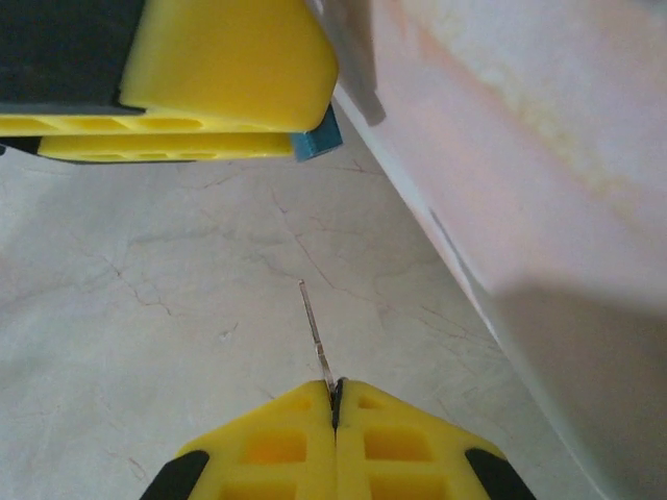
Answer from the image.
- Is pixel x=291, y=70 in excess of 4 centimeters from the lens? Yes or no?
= Yes
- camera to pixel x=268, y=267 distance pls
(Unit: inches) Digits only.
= 7.1
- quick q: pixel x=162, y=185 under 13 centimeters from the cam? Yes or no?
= No
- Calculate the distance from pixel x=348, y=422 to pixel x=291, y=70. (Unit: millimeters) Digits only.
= 62
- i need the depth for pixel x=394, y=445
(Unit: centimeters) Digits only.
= 7.3
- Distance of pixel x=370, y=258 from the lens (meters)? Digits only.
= 0.159
